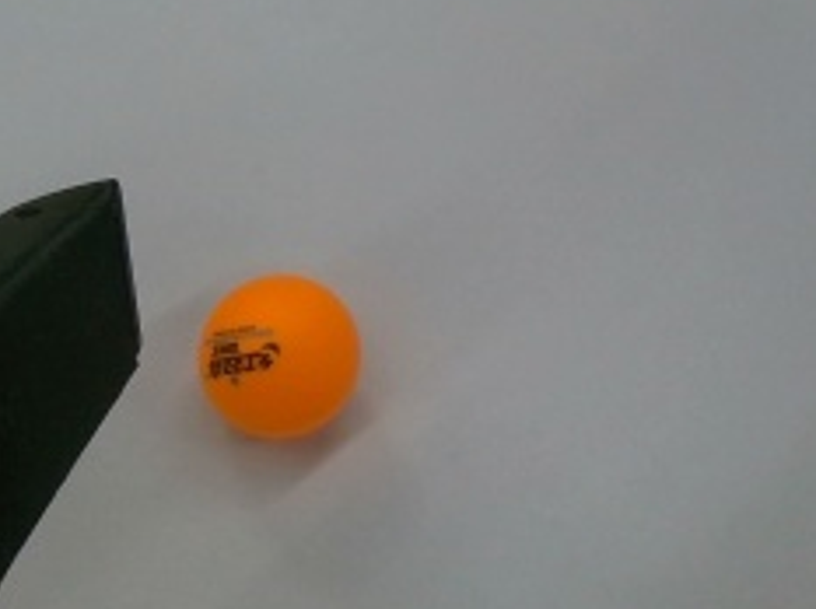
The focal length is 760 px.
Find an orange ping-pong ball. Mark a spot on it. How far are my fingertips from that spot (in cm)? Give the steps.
Where the fingertips would meet: pixel (495, 209), depth ≈ 11.2 cm
Orange ping-pong ball: pixel (281, 358), depth ≈ 17.3 cm
Ahead = object depth − fingertip depth = 17.3 − 11.2 = 6.1 cm
Right of the fingertips ≈ -4.3 cm
Down from the fingertips ≈ 3.5 cm
Distance = √(ahead² + right² + down²) = √(6.1² + (-4.3)² + 3.5²) = 8.2 cm
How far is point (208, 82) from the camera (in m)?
0.27
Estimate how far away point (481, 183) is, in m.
0.26
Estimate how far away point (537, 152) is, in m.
0.28
